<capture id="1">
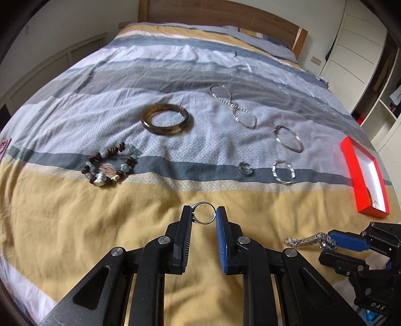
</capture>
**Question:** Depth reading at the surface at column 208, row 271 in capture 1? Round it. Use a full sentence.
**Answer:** Measured from the camera, the surface at column 208, row 271 in capture 1 is 0.12 m away.

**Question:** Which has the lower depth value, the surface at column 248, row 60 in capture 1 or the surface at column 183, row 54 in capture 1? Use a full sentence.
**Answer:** Between the surface at column 248, row 60 in capture 1 and the surface at column 183, row 54 in capture 1, the one that comes first in depth is the surface at column 183, row 54 in capture 1.

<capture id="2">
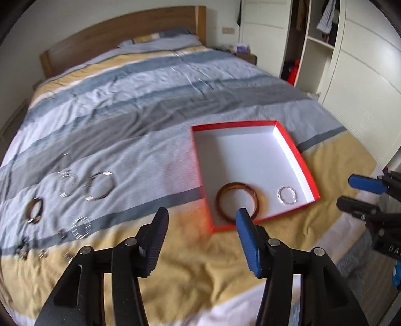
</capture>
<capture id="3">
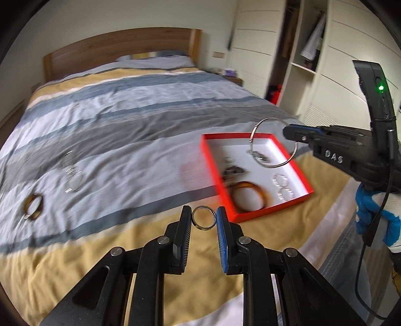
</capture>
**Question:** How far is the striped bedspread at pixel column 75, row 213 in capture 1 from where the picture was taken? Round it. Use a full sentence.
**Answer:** The photo places the striped bedspread at pixel column 75, row 213 in capture 1 at a depth of 0.12 m.

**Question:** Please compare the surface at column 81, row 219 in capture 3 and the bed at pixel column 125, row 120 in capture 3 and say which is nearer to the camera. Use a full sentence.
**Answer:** Depth-wise, of the surface at column 81, row 219 in capture 3 and the bed at pixel column 125, row 120 in capture 3, the nearer is the surface at column 81, row 219 in capture 3.

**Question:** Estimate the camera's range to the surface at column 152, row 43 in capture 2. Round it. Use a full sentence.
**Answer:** The distance from the camera to the surface at column 152, row 43 in capture 2 is 1.11 m.

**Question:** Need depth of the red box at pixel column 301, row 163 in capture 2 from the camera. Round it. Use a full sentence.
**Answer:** The camera is separated from the red box at pixel column 301, row 163 in capture 2 by 0.27 m.

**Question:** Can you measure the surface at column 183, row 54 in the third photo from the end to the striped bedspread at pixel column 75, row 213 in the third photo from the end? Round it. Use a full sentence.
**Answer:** The Euclidean distance from the surface at column 183, row 54 in the third photo from the end to the striped bedspread at pixel column 75, row 213 in the third photo from the end measures 0.63 m.

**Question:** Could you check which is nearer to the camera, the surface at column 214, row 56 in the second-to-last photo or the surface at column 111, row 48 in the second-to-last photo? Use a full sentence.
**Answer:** Looking at the surface at column 214, row 56 in the second-to-last photo and the surface at column 111, row 48 in the second-to-last photo, the camera sits closer to the surface at column 214, row 56 in the second-to-last photo.

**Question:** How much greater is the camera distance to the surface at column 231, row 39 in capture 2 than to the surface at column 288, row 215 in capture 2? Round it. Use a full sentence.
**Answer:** How much farther the surface at column 231, row 39 in capture 2 is than the surface at column 288, row 215 in capture 2 from the camera: 1.33 m.

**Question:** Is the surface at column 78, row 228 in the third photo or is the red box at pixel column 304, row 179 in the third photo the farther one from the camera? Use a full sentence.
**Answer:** In terms of distance to the camera, between the surface at column 78, row 228 in the third photo and the red box at pixel column 304, row 179 in the third photo the larger belongs to the red box at pixel column 304, row 179 in the third photo.

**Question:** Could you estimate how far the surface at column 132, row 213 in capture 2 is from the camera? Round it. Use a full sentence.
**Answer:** The estimated depth of the surface at column 132, row 213 in capture 2 from the camera is 0.24 m.

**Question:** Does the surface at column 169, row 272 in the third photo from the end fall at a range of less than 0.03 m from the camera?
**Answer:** nope

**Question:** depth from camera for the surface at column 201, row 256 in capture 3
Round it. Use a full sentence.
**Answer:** The surface at column 201, row 256 in capture 3 is at a depth of 0.20 m.

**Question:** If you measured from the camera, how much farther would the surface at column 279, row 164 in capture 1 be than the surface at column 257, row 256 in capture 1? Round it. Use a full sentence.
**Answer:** The surface at column 279, row 164 in capture 1 sits deeper in the scene than the surface at column 257, row 256 in capture 1, by 0.15 m.

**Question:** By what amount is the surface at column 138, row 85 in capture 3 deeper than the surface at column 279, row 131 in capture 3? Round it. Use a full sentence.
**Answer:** The depth of the surface at column 138, row 85 in capture 3 minus the depth of the surface at column 279, row 131 in capture 3 comes out to 0.25 m.

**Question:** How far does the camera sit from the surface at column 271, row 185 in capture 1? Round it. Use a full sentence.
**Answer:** Along the camera's viewing axis, the surface at column 271, row 185 in capture 1 is 0.19 m out.

